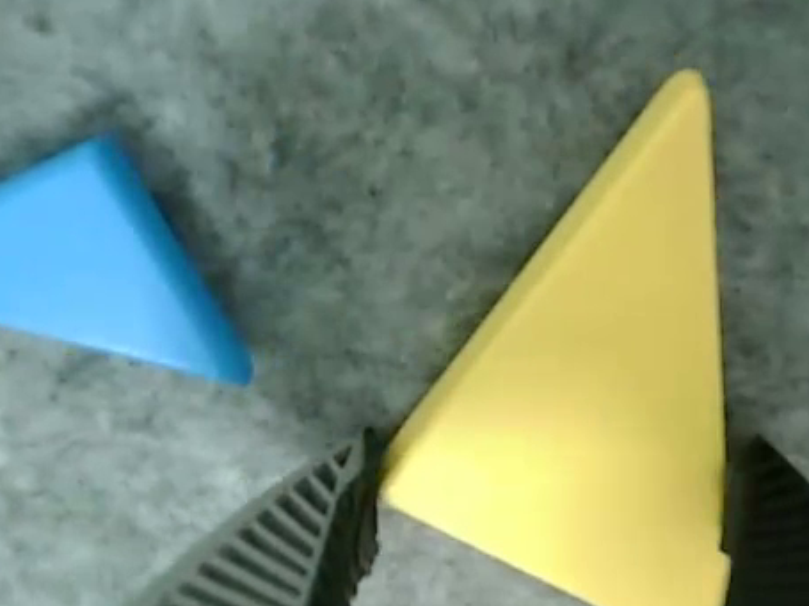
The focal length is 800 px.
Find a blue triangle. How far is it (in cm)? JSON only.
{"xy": [61, 251], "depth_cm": 9.2}
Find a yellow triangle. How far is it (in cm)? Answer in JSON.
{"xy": [564, 446], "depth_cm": 10.9}
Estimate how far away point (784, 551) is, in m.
0.09
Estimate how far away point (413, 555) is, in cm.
12.3
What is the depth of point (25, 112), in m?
0.09
